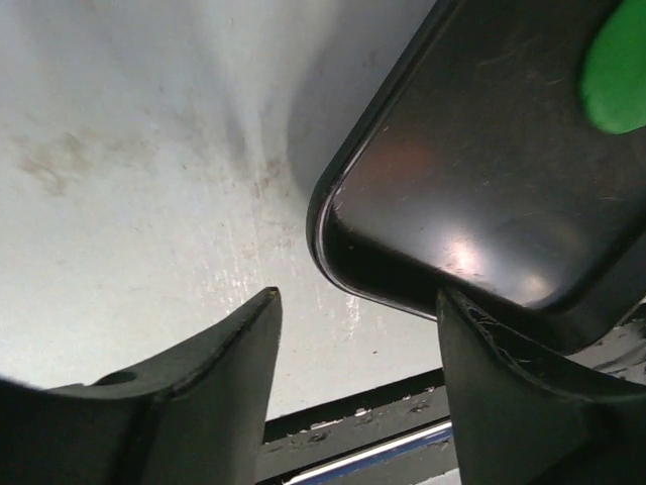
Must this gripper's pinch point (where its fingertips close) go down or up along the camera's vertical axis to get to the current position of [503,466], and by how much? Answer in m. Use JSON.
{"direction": "down", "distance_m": 0.023}

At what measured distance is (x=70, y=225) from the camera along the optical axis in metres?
0.156

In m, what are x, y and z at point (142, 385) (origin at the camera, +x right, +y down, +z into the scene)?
(-0.027, 0.022, 0.068)

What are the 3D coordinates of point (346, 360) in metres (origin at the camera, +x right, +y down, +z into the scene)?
(0.014, 0.065, 0.241)

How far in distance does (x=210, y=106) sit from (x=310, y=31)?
0.134 ft

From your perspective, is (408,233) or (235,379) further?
(408,233)

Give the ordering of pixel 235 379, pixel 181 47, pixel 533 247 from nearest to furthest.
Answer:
pixel 235 379 < pixel 181 47 < pixel 533 247

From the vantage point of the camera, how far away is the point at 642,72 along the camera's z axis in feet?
0.590

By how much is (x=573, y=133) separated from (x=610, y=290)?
13.3 cm

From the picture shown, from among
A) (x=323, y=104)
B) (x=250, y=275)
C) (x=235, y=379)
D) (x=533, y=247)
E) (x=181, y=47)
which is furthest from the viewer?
(x=533, y=247)

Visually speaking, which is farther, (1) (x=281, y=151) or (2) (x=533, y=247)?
(2) (x=533, y=247)

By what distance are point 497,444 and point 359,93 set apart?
0.407 ft

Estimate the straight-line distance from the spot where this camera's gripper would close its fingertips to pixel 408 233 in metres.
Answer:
0.065

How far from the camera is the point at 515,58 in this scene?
0.168m

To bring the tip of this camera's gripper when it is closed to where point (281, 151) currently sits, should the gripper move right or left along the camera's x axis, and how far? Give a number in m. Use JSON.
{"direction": "left", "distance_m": 0.027}

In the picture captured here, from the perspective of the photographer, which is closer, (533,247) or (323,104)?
(323,104)

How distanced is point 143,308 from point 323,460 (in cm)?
17.4

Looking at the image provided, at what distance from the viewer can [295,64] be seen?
5.78 inches

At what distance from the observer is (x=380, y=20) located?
146 mm

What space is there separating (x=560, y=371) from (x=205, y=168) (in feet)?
0.423

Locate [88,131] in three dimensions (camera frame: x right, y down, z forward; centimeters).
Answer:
(-7.2, -3.4, 14.1)

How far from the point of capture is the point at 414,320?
0.240 meters

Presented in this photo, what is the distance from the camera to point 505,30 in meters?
0.160

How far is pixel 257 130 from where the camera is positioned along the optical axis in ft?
0.512

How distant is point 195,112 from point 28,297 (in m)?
0.092

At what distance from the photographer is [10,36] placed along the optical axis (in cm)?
12.4

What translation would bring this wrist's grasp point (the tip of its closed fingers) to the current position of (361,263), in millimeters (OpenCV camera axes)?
(5, -9, 43)
